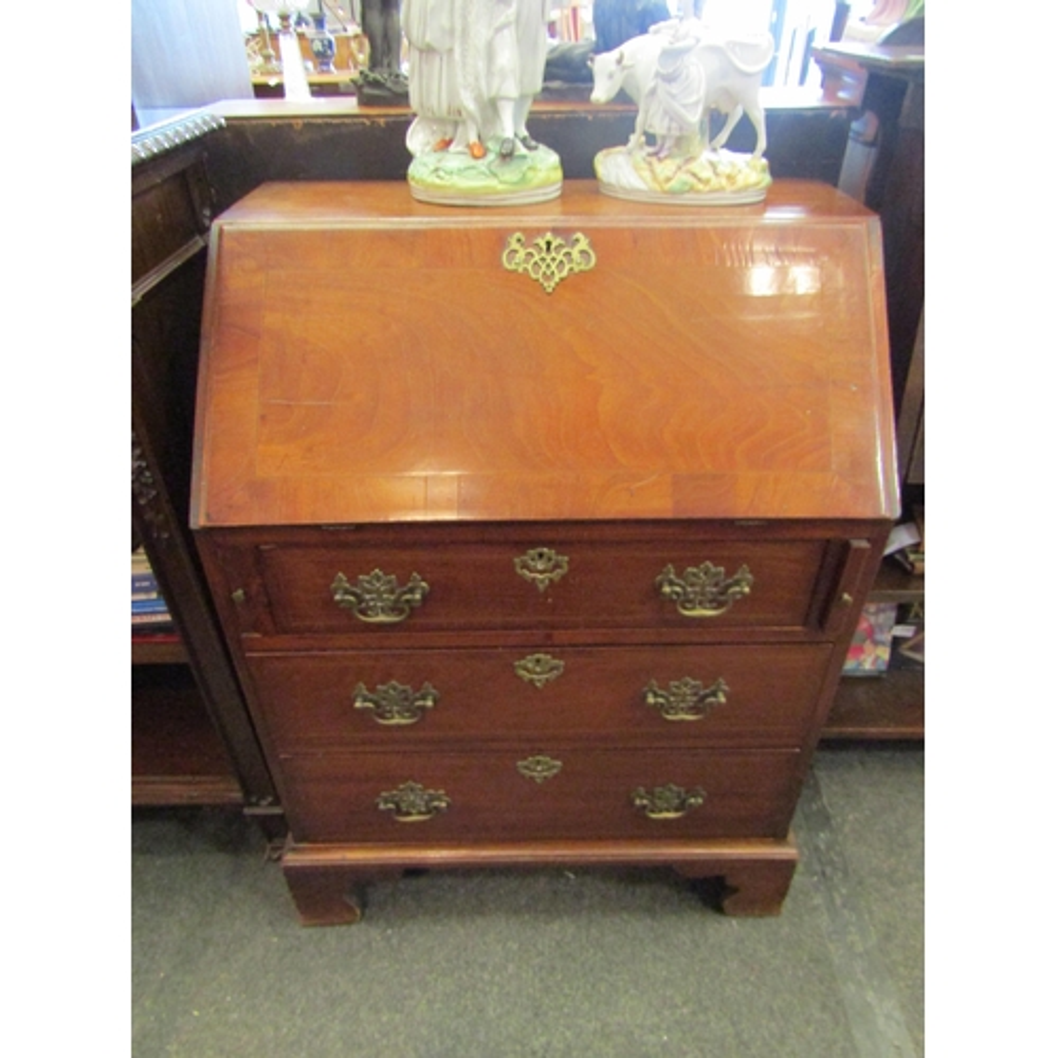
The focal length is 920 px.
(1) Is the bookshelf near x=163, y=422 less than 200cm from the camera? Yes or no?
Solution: yes
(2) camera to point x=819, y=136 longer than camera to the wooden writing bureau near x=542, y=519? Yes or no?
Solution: yes
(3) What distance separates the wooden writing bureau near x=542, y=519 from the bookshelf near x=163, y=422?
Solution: That's roughly 46.2cm.
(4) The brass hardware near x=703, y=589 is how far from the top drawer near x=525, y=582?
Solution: Somewhere around 19.9cm.
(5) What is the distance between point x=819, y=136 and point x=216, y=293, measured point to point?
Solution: 82.7cm or so.
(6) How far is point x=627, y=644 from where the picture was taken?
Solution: 107.4cm from the camera.
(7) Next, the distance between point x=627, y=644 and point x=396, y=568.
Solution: 28.5cm or so.
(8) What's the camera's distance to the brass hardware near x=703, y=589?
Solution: About 102.3cm from the camera.
